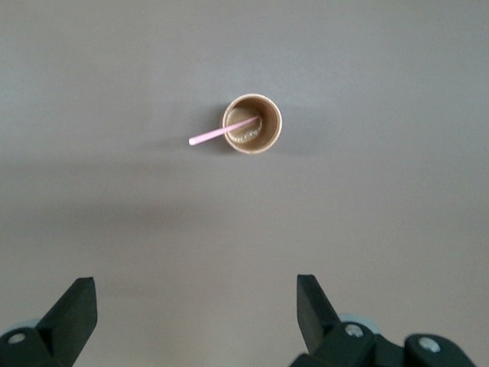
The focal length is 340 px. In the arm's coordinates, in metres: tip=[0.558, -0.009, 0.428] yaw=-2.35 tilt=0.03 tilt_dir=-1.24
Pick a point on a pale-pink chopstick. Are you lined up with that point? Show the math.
Pale-pink chopstick: pixel (220, 131)
Going straight down, the gripper lands at: (207, 170)
Error right in the picture: about 0.020 m
Error up in the picture: about 0.067 m
Picture right, in the arm's axes = (cos(yaw), sin(yaw)) = (cos(-2.35), sin(-2.35)) = (-0.703, -0.711)
Picture up, in the arm's axes = (-sin(yaw), cos(yaw)) = (0.711, -0.703)
Move = error right * picture right + error up * picture up = 0.020 * (-0.703, -0.711) + 0.067 * (0.711, -0.703) = (0.034, -0.061) m
Goal = tip + move = (0.558, -0.009) + (0.034, -0.061) = (0.592, -0.070) m
Distance to move = sqrt(0.034^2 + (-0.061)^2) = 0.070 m
Lined up (within 0.02 m)? 0.070 >= 0.02, so no
